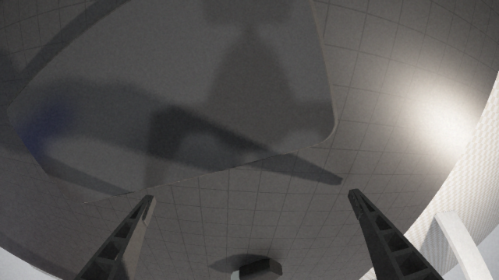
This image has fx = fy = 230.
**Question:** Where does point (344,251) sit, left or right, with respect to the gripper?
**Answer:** Right.

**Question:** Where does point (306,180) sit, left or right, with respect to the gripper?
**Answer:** Right.

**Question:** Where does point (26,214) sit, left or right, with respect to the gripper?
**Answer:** Left.

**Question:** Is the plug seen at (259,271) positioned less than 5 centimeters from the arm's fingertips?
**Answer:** No.

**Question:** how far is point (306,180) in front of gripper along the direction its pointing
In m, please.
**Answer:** 0.005 meters.

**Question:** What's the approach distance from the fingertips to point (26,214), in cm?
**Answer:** 0.9 centimeters.

